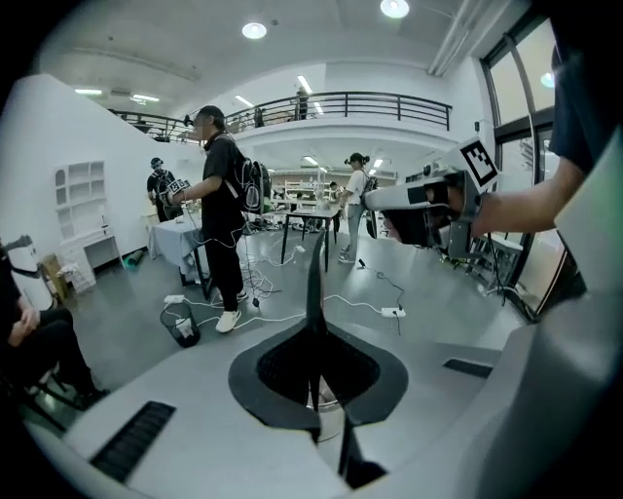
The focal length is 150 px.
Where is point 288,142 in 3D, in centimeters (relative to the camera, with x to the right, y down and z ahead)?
(-69.0, -310.3, 383.0)

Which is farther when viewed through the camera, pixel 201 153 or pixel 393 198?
pixel 201 153

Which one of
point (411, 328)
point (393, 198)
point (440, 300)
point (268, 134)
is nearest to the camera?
point (393, 198)

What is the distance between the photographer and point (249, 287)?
5.478 ft

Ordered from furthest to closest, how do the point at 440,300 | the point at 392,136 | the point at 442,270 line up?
the point at 392,136, the point at 442,270, the point at 440,300

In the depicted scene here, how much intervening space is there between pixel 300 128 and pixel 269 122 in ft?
4.763

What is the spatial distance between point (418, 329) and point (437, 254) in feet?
8.923

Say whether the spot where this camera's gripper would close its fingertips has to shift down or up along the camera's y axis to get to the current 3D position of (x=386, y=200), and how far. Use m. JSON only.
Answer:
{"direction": "up", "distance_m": 0.114}

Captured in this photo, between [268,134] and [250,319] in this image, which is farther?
[268,134]

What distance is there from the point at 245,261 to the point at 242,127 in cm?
497.3

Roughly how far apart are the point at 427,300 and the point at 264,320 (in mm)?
1862

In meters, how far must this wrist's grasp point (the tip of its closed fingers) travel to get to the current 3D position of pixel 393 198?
0.161

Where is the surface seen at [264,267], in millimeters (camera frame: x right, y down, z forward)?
(-722, 311, 2168)

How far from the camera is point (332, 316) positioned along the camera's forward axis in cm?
133.0

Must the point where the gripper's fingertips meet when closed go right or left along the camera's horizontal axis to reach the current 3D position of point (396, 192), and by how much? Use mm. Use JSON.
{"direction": "right", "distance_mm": 99}

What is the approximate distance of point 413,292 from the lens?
1634 mm

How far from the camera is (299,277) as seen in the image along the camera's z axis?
1.970 meters

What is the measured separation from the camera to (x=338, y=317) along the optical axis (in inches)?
52.00

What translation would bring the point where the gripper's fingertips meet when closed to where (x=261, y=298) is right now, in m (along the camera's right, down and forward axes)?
(-0.558, 0.511, 1.403)

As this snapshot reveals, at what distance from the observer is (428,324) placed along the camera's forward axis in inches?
45.02

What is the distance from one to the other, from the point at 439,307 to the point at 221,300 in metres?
2.467

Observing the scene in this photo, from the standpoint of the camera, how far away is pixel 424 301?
1.459 metres

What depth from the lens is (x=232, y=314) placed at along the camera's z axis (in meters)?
1.159

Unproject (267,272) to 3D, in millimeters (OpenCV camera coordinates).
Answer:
(-638, 363, 2041)

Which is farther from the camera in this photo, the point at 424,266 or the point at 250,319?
the point at 424,266

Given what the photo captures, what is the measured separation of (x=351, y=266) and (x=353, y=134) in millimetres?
3247

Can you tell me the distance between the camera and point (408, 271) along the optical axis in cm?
216.4
